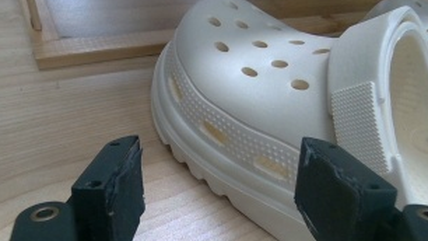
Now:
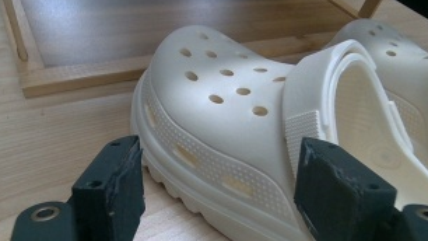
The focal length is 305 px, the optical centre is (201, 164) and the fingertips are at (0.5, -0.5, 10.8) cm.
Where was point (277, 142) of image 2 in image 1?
[321, 118]
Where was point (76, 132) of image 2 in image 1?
[93, 107]
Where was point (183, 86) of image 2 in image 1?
[213, 57]
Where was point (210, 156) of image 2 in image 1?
[242, 134]
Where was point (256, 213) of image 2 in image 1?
[290, 197]
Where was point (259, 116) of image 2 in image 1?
[299, 91]
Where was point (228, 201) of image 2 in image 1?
[260, 183]
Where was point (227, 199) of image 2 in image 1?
[258, 181]
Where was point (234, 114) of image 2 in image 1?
[270, 88]
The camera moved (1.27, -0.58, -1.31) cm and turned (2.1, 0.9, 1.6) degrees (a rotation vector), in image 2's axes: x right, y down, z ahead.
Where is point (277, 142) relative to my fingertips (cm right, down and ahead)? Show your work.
In image 1: (321, 118)
Lens distortion: small
Corrected for the turn = (321, 118) rotated by (-2.1, -0.9, -1.6) degrees = (314, 126)
Parallax in x = 314 - 277 = 37 px
Pixels from centre = 314 - 201 = 113 px
Depth = (focal length × move right - pixels from centre × move ahead) / parallax = (305 × 1.27 - 113 × (-1.31)) / 37 = (387.35 - (-148.03)) / 37 = 535.38 / 37 = 14.5 cm
Right of the camera = (x - centre x) × depth / focal length = (277 - 201) × 14.5 / 305 = 3.6 cm
Down from the camera = (y - centre y) × depth / focal length = (142 - 164) × 14.5 / 305 = -1.0 cm
Offset = (right, down, depth) - fingertips = (3.6, -1.0, 14.5) - (0.5, -0.5, 10.8) = (3.1, -0.5, 3.7) cm
Is that point where the fingertips would close? no
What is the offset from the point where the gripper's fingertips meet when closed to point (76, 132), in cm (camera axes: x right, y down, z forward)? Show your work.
In image 1: (93, 107)
Lens distortion: small
Corrected for the turn = (93, 107) rotated by (-2.1, -0.9, -1.6) degrees = (87, 121)
Parallax in x = 87 - 76 = 11 px
Pixels from centre = 87 - 201 = -114 px
Depth = (focal length × move right - pixels from centre × move ahead) / parallax = (305 × 1.27 - (-114) × (-1.31)) / 11 = (387.35 - 149.34) / 11 = 238.01 / 11 = 21.6 cm
Right of the camera = (x - centre x) × depth / focal length = (76 - 201) × 21.6 / 305 = -8.9 cm
Down from the camera = (y - centre y) × depth / focal length = (132 - 164) × 21.6 / 305 = -2.3 cm
Offset = (right, down, depth) - fingertips = (-8.9, -2.3, 21.6) - (0.5, -0.5, 10.8) = (-9.4, -1.8, 10.8) cm
Is that point where the fingertips would close? no
